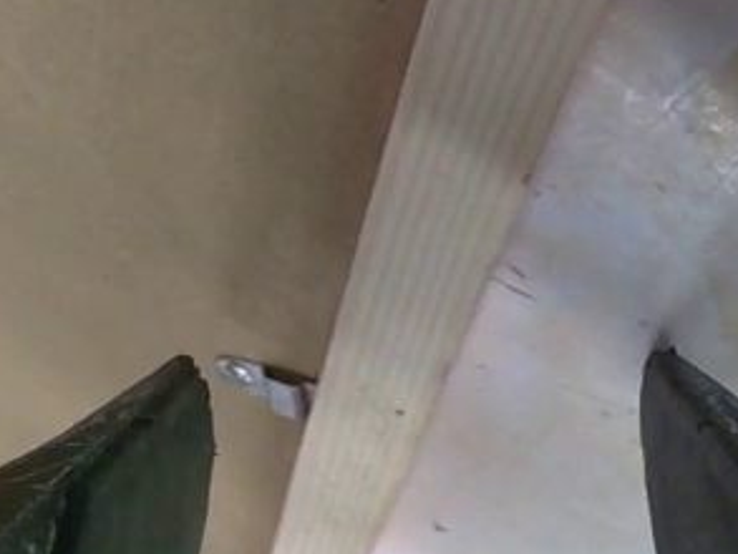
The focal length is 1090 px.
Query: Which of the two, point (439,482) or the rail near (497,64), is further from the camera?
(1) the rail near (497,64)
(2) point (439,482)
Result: (2)
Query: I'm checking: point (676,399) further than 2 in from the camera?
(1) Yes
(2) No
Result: (1)
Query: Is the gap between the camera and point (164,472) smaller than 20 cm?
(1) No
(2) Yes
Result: (2)
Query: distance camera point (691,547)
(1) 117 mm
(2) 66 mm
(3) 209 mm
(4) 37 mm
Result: (1)
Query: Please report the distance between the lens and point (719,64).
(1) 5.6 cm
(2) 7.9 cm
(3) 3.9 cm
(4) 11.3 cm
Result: (4)
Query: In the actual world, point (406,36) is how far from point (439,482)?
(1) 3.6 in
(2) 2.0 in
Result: (1)
